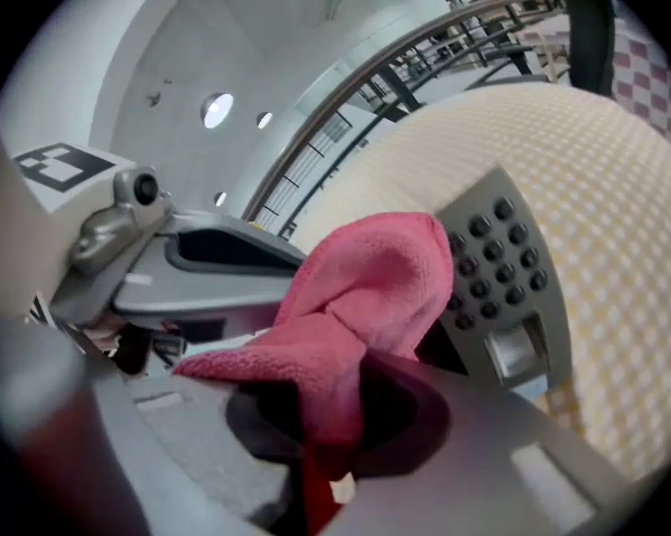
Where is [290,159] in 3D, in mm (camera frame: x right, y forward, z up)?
(-215, 696, 505)

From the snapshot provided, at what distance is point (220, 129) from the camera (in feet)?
10.517

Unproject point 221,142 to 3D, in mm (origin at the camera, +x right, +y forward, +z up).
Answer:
(-3205, 3516, 3404)

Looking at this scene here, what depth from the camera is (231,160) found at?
412.0 cm

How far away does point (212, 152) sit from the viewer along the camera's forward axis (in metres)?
3.548

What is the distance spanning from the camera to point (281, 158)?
697 mm

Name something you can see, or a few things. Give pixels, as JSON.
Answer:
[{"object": "round bench", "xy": [612, 203]}, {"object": "pink cloth", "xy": [365, 289]}]

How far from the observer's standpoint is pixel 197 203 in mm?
3782

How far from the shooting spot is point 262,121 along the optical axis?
347.2cm

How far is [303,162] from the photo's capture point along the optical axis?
5289mm

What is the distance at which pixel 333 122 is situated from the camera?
469.1cm
